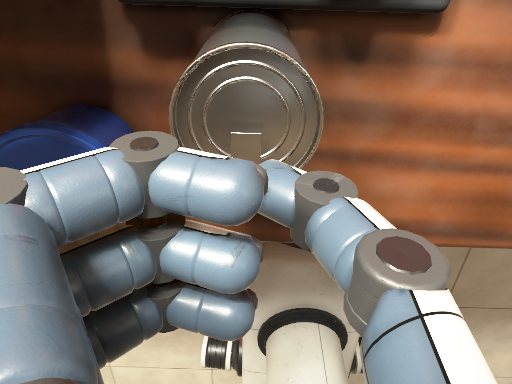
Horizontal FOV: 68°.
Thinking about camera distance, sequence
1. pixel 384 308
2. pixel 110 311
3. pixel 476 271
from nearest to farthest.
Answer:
1. pixel 384 308
2. pixel 110 311
3. pixel 476 271

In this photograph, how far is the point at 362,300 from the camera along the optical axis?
92mm

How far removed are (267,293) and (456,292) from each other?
3.728 feet

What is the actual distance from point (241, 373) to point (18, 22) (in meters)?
0.928

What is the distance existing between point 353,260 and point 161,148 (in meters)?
0.055

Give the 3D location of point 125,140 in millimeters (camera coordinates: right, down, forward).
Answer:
(-32, -12, 91)

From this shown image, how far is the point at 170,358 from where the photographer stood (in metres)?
1.815

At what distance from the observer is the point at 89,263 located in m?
0.089

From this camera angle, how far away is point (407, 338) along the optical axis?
7.2 cm

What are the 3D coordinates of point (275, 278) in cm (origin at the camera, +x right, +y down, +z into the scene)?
(3.8, 16.8, 73.6)

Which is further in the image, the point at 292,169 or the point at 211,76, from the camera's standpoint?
the point at 211,76

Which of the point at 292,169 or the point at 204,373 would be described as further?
the point at 204,373

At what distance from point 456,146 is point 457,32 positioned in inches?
3.60

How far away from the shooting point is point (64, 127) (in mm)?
239

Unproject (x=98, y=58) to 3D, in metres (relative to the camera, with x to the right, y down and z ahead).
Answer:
(-0.116, -0.098, 0.278)

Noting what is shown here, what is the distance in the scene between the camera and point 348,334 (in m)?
0.828

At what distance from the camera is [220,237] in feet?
0.323

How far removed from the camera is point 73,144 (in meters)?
0.241

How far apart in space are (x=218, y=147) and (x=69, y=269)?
9.9cm

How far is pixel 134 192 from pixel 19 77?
26.8cm

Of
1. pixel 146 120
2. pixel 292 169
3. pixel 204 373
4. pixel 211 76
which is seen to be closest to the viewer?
pixel 292 169

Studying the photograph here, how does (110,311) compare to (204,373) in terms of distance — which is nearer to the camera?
(110,311)

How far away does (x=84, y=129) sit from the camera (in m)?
0.256
